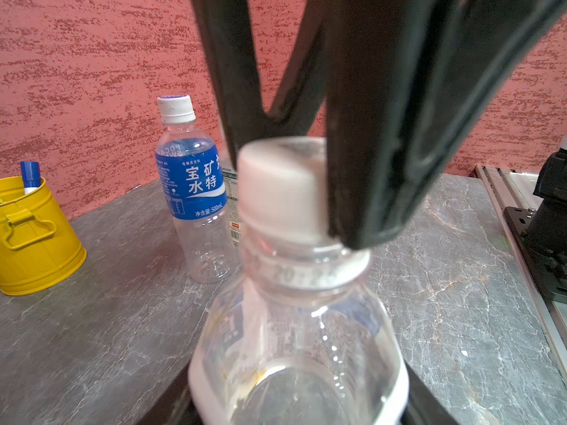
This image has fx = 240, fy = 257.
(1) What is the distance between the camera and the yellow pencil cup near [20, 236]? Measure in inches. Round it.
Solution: 12 inches
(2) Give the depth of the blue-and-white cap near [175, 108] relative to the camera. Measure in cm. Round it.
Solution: 23 centimeters
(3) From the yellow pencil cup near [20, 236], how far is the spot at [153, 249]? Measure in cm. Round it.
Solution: 14 centimeters
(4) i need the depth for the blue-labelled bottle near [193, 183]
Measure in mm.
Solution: 250 millimeters
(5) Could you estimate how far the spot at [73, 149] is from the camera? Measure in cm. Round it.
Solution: 48 centimeters
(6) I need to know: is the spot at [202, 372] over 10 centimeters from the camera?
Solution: No
